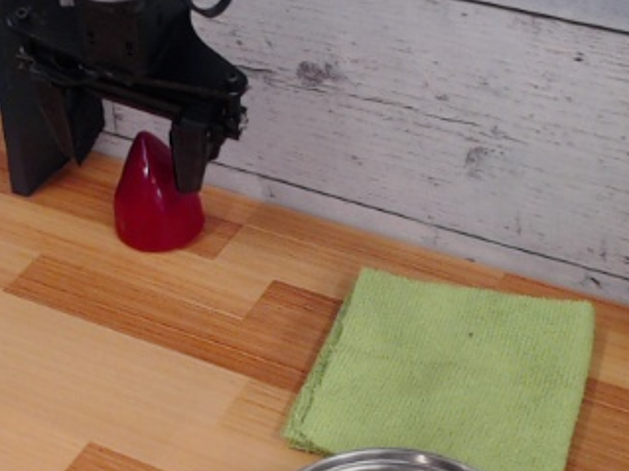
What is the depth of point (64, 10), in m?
0.490
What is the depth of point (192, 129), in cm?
48.2
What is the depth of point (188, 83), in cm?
47.1
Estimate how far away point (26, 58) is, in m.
0.503
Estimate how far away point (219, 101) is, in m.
0.489
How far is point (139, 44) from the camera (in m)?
0.456
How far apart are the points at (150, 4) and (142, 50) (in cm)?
1.7
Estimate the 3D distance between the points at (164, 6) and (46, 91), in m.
0.067
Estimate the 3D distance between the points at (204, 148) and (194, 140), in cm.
0.6
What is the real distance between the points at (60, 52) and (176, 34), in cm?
4.7
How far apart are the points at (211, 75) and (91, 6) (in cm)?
5.9
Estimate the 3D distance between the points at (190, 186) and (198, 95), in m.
0.047
